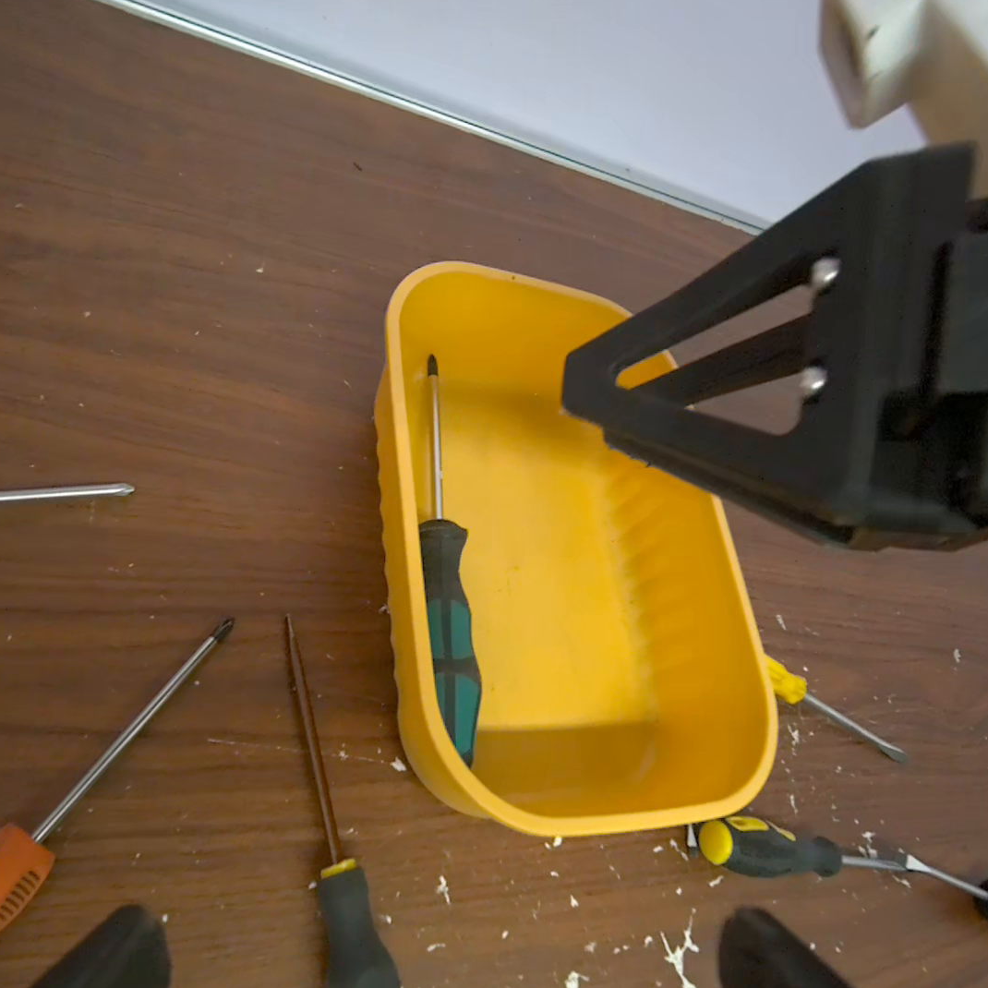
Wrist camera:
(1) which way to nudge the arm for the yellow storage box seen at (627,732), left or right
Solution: Right
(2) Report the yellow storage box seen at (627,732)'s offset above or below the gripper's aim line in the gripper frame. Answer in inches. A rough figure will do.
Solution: Down 5 inches
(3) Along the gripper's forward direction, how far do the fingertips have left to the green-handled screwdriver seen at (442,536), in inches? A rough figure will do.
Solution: 8 inches
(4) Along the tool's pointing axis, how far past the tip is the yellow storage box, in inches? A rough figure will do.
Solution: 7 inches
